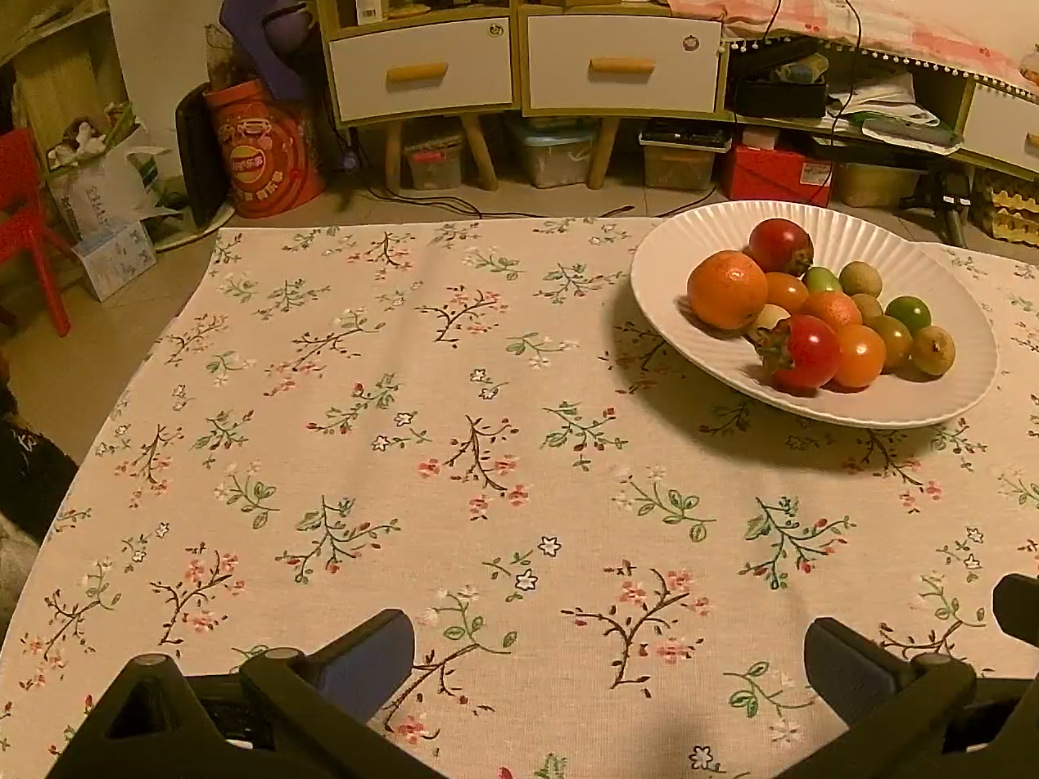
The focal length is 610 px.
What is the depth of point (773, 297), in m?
0.33
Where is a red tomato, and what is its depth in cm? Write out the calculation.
Pixel: (802, 356)
Edges: (788, 319), (814, 388)
Size in the image = sqrt((814 - 788)^2 + (388 - 319)^2) = 74 px
Physical size ≈ 3.3 cm
Distance = focal length * physical size / size in the image = 610 * 3.3 / 74 = 27.2 cm
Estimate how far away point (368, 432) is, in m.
0.29
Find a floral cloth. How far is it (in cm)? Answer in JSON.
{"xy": [448, 423], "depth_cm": 29.6}
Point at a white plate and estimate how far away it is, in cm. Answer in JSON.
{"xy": [679, 241], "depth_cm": 34.6}
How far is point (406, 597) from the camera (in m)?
0.24
